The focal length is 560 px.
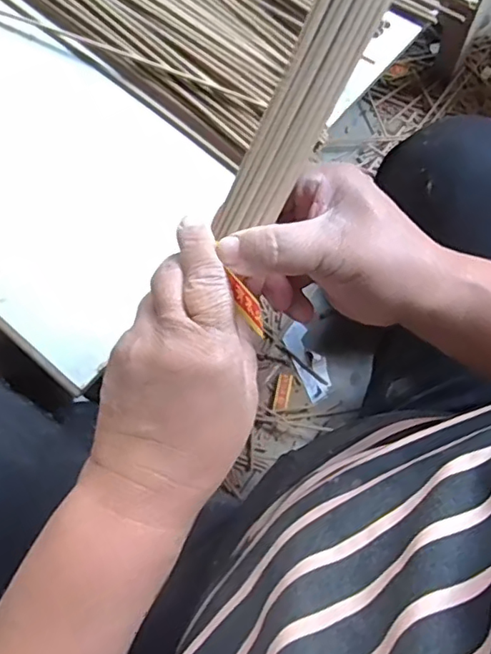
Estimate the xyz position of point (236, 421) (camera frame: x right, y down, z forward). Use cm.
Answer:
(-0.3, 4.3, 25.6)

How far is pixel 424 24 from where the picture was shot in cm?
46.0

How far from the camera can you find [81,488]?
0.251 meters

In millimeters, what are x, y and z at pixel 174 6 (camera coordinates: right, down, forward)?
(-56, -261, 455)

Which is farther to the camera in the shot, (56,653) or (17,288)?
(17,288)

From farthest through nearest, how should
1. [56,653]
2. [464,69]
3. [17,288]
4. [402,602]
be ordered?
1. [464,69]
2. [17,288]
3. [56,653]
4. [402,602]

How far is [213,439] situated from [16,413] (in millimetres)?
237

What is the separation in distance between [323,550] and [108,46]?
42.4cm

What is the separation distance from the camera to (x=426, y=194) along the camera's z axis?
428mm

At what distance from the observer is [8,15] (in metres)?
0.476

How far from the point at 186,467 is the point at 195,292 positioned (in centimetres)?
7.5

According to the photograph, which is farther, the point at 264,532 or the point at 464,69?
the point at 464,69

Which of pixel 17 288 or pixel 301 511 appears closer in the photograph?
pixel 301 511

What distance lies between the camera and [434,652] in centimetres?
17.1

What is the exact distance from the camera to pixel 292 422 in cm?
81.8

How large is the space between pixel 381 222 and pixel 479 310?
0.215 ft

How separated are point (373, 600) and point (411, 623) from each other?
21 millimetres

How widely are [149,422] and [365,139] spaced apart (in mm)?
781

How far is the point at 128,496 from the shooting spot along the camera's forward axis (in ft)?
0.790

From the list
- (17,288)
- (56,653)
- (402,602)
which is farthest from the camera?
(17,288)

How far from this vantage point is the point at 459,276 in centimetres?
26.2

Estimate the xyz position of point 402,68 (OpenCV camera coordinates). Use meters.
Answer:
(0.266, -0.435, 0.916)

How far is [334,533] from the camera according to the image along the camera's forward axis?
224 millimetres
